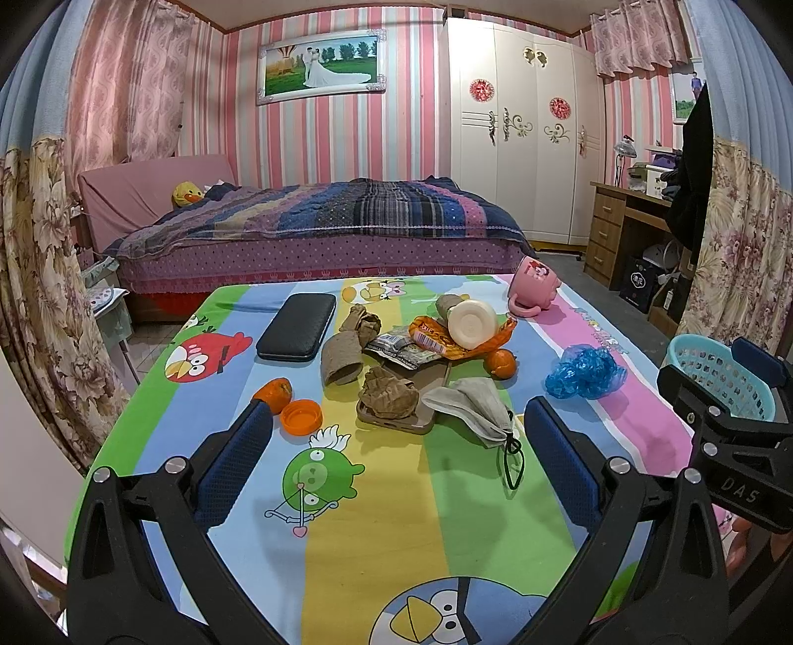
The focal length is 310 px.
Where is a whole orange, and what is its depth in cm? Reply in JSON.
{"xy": [499, 363], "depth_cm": 31.8}
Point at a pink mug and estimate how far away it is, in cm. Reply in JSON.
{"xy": [535, 283], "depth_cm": 44.0}
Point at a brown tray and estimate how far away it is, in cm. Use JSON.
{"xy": [433, 375], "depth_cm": 33.0}
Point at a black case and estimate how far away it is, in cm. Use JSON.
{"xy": [296, 332], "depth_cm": 38.8}
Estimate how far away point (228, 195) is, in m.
2.219
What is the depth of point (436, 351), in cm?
33.4
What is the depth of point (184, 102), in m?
1.720
